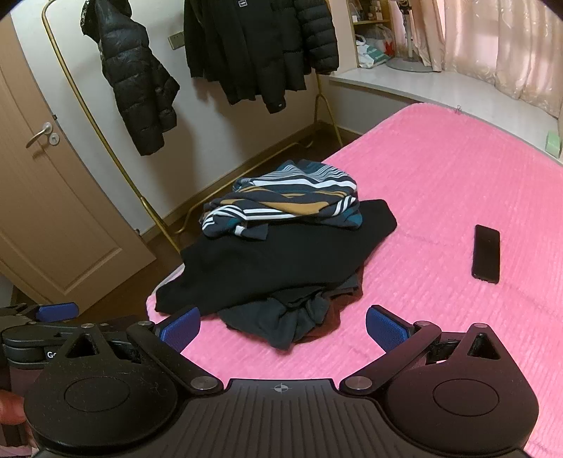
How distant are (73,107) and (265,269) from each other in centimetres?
88.0

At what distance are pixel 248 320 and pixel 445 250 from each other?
1.295 feet

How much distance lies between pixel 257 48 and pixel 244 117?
553 millimetres

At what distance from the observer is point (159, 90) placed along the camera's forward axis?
1.758ft

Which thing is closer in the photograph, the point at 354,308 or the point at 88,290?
the point at 354,308

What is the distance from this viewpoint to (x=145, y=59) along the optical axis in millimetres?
448

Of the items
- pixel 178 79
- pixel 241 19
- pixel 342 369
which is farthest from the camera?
pixel 178 79

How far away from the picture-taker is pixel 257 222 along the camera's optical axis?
47.1 cm

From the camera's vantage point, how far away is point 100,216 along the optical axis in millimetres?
778

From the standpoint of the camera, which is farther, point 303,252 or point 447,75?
point 447,75

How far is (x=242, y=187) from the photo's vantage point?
514mm

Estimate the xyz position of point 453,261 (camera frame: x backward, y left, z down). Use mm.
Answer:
(-422, -336, 34)

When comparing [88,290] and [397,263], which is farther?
[88,290]

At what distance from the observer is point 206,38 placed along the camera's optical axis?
0.599 m

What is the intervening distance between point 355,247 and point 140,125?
56.3cm

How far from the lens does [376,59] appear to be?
104.5 centimetres

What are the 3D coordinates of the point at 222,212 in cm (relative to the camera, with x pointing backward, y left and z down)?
(-46.9, 10.0, -5.6)

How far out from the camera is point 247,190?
495 mm

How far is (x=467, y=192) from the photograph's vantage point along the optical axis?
503mm

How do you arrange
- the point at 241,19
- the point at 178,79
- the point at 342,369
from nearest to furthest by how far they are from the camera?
the point at 342,369 < the point at 241,19 < the point at 178,79

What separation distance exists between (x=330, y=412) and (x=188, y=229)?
4.159 feet

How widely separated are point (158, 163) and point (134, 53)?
64.2 centimetres

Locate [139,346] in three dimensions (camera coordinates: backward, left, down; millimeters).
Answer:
(-70, 44, 32)
